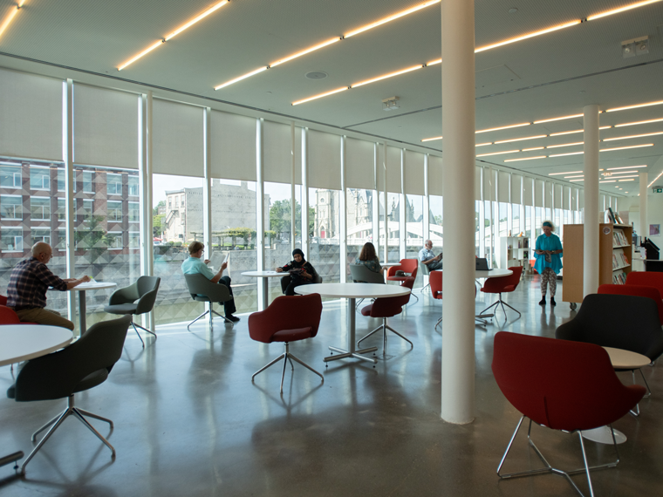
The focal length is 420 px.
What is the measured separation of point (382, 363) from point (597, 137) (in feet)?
19.0

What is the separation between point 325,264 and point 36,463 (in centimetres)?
743

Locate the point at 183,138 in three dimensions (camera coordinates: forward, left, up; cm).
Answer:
(736, 258, 192)

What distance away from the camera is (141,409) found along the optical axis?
354 centimetres

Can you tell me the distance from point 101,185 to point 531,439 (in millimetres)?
6500

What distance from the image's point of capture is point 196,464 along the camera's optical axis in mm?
2680

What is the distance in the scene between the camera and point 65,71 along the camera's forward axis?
5.74 meters

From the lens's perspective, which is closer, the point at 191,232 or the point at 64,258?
the point at 64,258

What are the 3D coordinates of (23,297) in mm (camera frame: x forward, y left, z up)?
(4258, 3111, -497)

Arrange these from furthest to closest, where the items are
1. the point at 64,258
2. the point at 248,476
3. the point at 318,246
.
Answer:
the point at 318,246
the point at 64,258
the point at 248,476

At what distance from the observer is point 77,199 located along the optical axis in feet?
20.6

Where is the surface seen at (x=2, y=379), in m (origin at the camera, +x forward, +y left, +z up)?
(4.35, 3.40, -1.35)

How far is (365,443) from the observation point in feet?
9.62

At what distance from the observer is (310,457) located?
2750 mm

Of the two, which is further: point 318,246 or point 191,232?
point 318,246

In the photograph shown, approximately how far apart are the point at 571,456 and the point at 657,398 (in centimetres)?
166

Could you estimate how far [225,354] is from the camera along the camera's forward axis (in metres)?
5.21

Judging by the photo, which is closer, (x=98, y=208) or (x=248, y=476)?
(x=248, y=476)

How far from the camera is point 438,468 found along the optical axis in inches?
102

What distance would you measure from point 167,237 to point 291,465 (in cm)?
535

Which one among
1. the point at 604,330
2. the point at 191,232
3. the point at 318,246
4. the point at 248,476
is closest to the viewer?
the point at 248,476

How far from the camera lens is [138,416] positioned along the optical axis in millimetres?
3396

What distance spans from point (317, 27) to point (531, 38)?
8.14 feet
